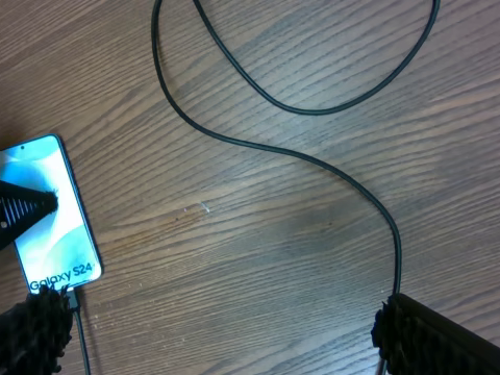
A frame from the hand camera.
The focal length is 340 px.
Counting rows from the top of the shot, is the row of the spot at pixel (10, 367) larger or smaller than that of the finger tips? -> larger
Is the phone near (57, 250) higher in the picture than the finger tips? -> yes
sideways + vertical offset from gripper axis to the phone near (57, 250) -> 18.5 cm left, 13.8 cm down
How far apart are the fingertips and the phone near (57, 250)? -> 32.0 cm
